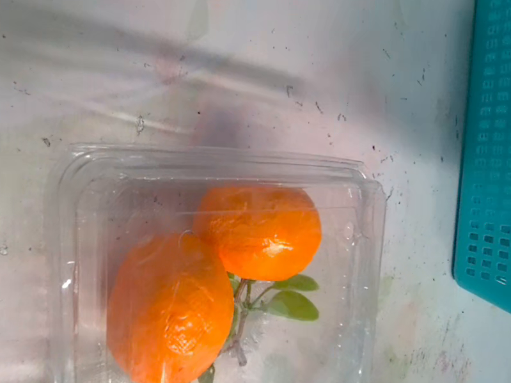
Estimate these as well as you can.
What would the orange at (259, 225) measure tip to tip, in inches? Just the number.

2.5

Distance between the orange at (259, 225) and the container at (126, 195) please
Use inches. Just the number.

2.6

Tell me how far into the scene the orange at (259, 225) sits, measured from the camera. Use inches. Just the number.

7.9

